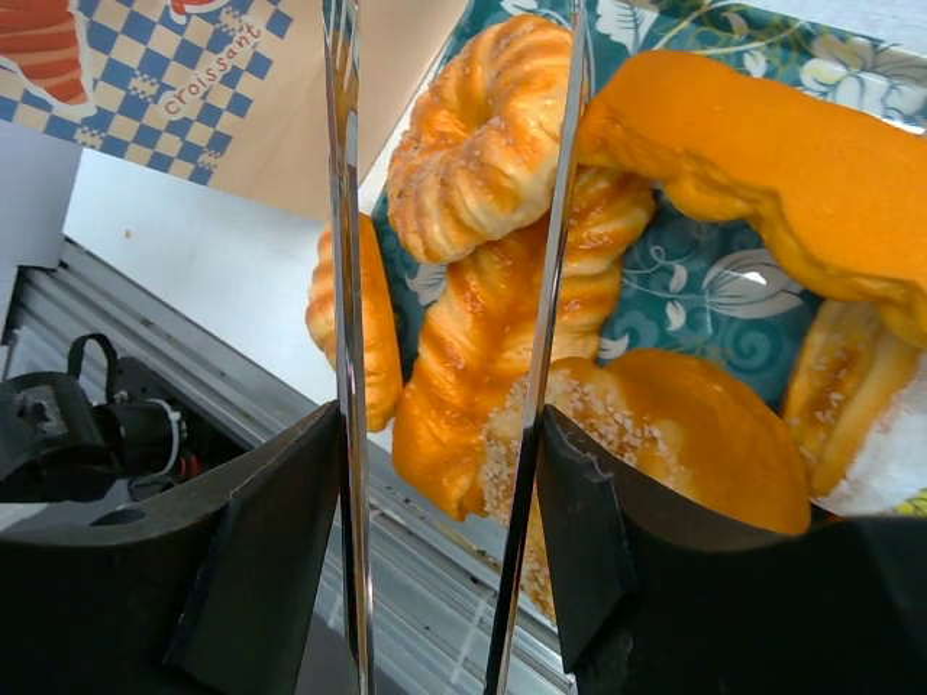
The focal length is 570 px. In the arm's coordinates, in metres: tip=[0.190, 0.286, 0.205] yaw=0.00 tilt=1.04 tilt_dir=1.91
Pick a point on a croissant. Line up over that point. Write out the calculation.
Croissant: pixel (381, 346)
Going straight down, the gripper lands at: (624, 405)
Error right in the picture ~ -0.120 m
Error up in the picture ~ 0.033 m
Picture right, in the arm's axes = (cos(yaw), sin(yaw)) = (cos(0.00), sin(0.00)) = (1.000, 0.000)
Picture up, in the arm's axes = (-sin(yaw), cos(yaw)) = (0.000, 1.000)
Move = error right * picture right + error up * picture up = -0.120 * (1.000, 0.000) + 0.033 * (0.000, 1.000) = (-0.120, 0.033) m
Goal = tip + move = (0.190, 0.286) + (-0.120, 0.033) = (0.070, 0.319) m
Distance to move = sqrt((-0.120)**2 + 0.033**2) = 0.124 m
Lined up already (within 0.02 m)? 0.124 >= 0.02, so no
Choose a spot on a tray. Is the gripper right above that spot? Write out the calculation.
Tray: pixel (706, 293)
Going straight down, the gripper lands at: (624, 405)
Error right in the picture ~ 0.043 m
Error up in the picture ~ 0.058 m
Picture right, in the arm's axes = (cos(yaw), sin(yaw)) = (cos(0.00), sin(0.00)) = (1.000, 0.000)
Picture up, in the arm's axes = (-sin(yaw), cos(yaw)) = (0.000, 1.000)
Move = error right * picture right + error up * picture up = 0.043 * (1.000, 0.000) + 0.058 * (0.000, 1.000) = (0.043, 0.058) m
Goal = tip + move = (0.190, 0.286) + (0.043, 0.058) = (0.233, 0.344) m
Distance to move = sqrt(0.043**2 + 0.058**2) = 0.072 m
Lined up (within 0.02 m)? 0.072 >= 0.02, so no
